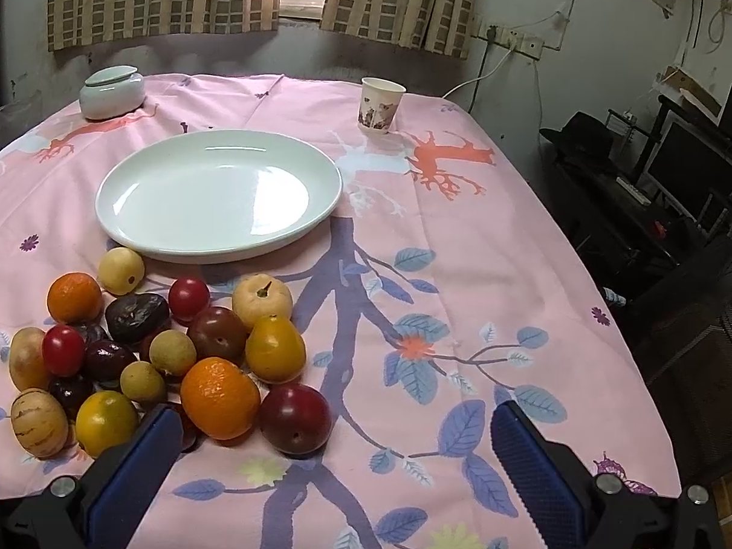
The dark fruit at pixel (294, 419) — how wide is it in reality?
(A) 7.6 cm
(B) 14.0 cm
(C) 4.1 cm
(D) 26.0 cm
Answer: C
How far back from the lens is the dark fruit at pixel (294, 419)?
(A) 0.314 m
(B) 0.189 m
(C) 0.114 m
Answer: B
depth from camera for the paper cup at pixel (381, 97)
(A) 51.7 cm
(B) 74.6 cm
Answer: A
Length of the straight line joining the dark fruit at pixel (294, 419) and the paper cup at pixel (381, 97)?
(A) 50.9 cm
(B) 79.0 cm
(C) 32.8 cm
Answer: A
